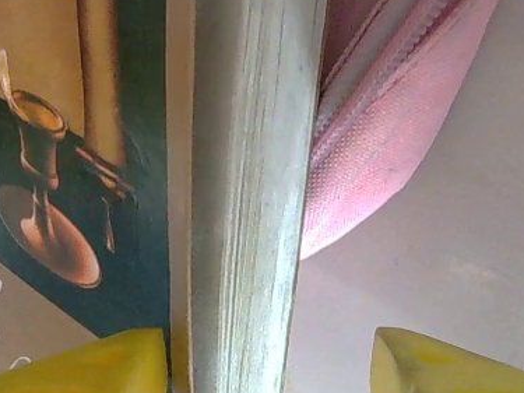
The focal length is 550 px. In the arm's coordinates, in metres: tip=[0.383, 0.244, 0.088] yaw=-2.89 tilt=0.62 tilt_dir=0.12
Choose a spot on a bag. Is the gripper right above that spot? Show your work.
Bag: pixel (383, 34)
Where the gripper would land: (296, 329)
Error right in the image: about 0.000 m
Error up in the image: about 0.049 m
Image right, in the arm's axes = (cos(yaw), sin(yaw)) = (cos(-2.89), sin(-2.89)) = (-0.969, -0.249)
Image up, in the arm's axes = (-sin(yaw), cos(yaw)) = (0.249, -0.969)
Move = error right * image right + error up * image up = 0.000 * (-0.969, -0.249) + 0.049 * (0.249, -0.969) = (0.012, -0.047) m
Target = tip + move = (0.383, 0.244) + (0.012, -0.047) = (0.395, 0.197) m
Length of the move = sqrt(0.012^2 + (-0.047)^2) = 0.049 m
Lined up (within 0.02 m)? 0.049 >= 0.02, so no
